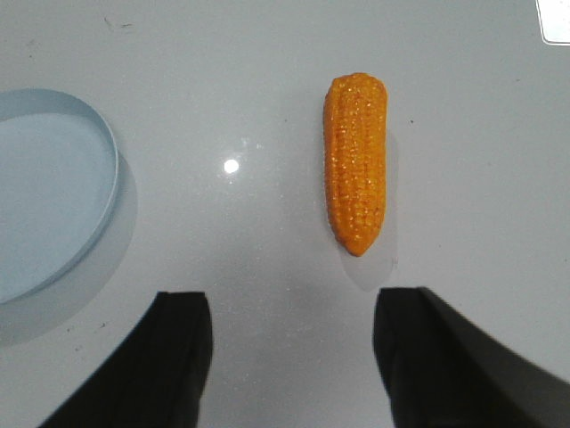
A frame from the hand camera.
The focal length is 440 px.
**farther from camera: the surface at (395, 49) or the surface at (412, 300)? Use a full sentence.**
For the surface at (395, 49) versus the surface at (412, 300), the deeper object is the surface at (395, 49).

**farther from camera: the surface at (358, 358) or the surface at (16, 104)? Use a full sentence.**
For the surface at (358, 358) versus the surface at (16, 104), the deeper object is the surface at (16, 104).

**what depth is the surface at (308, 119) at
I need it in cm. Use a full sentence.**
From the lens, the surface at (308, 119) is about 35.2cm away.

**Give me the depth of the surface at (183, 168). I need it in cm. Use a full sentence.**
The depth of the surface at (183, 168) is 34.1cm.

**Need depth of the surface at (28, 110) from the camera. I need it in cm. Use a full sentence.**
The range from the camera to the surface at (28, 110) is 37.2cm.

